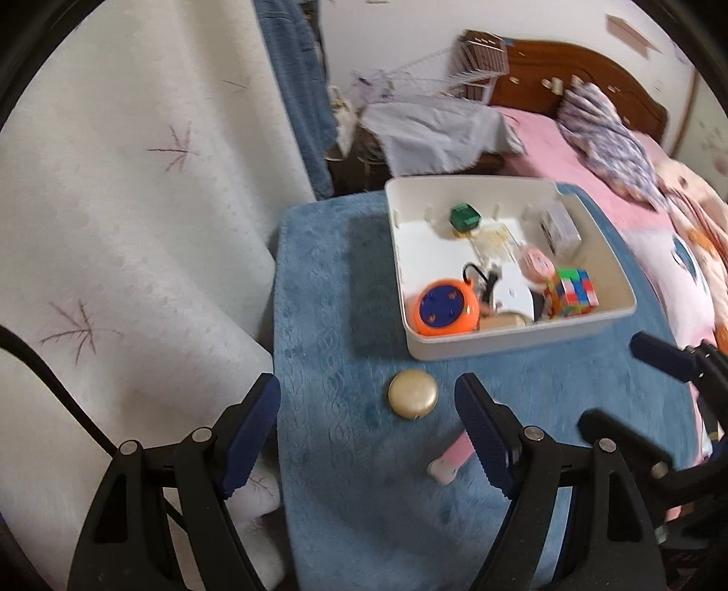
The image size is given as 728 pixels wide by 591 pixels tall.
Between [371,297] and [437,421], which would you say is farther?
[371,297]

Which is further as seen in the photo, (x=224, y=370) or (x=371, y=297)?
(x=371, y=297)

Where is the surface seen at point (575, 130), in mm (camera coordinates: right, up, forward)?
(919, 755, 771)

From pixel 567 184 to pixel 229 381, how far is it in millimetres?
713

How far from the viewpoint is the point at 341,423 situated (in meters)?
0.287

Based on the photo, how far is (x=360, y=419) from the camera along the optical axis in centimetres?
28.7

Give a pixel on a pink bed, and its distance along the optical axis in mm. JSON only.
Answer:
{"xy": [548, 153], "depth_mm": 726}

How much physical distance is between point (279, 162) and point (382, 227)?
0.214 metres

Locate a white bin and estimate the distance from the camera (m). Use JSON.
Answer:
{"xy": [514, 343], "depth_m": 0.275}

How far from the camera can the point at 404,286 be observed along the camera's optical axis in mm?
368

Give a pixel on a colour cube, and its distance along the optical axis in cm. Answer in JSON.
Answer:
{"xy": [571, 292], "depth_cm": 27.7}

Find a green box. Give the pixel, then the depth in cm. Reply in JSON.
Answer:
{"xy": [464, 217], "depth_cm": 37.4}

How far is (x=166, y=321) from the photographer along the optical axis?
0.159 metres

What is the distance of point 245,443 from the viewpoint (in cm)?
7.7

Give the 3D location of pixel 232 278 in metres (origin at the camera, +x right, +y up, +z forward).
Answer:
(-0.165, 0.032, 0.321)

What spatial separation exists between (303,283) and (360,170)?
732 millimetres

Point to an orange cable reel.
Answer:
[444, 308]

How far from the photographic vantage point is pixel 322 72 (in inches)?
19.94

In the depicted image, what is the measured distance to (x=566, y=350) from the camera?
0.294m

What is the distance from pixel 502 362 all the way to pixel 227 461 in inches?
12.33

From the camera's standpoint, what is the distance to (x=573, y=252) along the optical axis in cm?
34.0

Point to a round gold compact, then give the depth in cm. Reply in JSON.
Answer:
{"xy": [413, 393], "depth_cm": 28.1}
